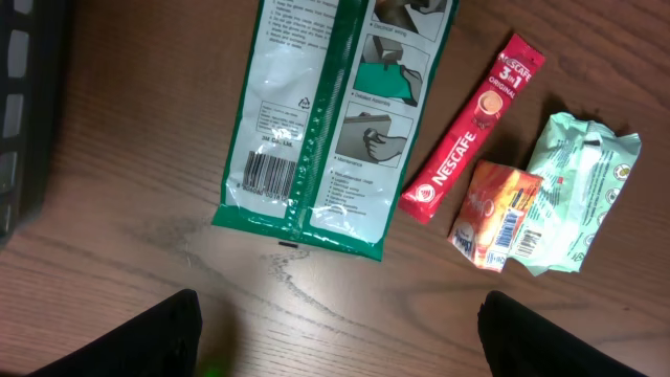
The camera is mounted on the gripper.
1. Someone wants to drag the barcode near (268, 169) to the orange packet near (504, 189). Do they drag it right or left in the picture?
right
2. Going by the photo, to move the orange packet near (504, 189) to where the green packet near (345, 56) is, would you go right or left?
left
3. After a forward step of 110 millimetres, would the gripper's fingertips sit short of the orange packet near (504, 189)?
yes
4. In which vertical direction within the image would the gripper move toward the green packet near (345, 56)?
up
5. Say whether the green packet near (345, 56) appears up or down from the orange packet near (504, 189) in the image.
up
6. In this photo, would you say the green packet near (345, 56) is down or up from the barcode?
up
